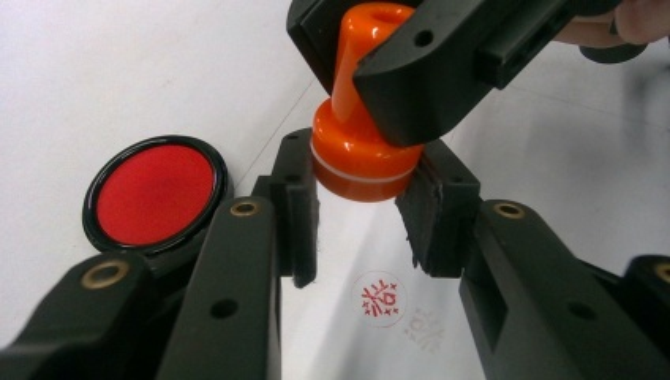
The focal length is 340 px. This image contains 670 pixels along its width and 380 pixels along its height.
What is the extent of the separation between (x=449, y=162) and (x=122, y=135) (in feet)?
0.639

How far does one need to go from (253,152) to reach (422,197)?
127 mm

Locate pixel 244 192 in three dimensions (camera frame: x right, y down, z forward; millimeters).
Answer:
(-47, 1, 177)

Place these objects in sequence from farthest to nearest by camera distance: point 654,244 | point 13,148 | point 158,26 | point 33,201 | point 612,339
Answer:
1. point 158,26
2. point 13,148
3. point 33,201
4. point 654,244
5. point 612,339

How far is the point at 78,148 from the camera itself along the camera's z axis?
7.74 inches

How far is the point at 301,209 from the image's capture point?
0.237ft

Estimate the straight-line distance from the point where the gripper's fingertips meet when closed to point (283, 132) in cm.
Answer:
10.0

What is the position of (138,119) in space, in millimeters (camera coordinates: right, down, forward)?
(-119, -43, 207)

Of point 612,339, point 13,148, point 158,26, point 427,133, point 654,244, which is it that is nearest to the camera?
point 612,339

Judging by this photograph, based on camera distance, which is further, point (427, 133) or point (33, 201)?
point (33, 201)

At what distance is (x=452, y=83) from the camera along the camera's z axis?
58 mm

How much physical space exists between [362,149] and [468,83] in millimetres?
26

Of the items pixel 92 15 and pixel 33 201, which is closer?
pixel 33 201

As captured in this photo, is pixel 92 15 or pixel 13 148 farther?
pixel 92 15

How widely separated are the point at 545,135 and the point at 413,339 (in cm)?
13.5

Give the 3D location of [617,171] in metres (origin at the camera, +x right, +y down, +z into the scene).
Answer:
(0.145, -0.010, 0.175)

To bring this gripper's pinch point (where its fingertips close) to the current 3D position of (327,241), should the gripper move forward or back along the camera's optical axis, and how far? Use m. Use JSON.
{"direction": "forward", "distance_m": 0.053}

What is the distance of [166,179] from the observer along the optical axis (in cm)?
16.8

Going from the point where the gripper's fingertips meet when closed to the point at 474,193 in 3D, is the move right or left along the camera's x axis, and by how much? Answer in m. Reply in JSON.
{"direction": "right", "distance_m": 0.026}

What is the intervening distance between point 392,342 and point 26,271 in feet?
0.559

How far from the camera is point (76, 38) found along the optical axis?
0.826ft

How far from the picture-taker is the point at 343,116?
75mm

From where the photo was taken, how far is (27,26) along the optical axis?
0.263m

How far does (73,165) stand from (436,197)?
0.204m

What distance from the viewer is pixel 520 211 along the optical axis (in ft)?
0.238

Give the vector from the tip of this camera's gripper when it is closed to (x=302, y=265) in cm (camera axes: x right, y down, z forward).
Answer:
(-1.2, 2.1, -3.3)

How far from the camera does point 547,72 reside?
21.6 centimetres
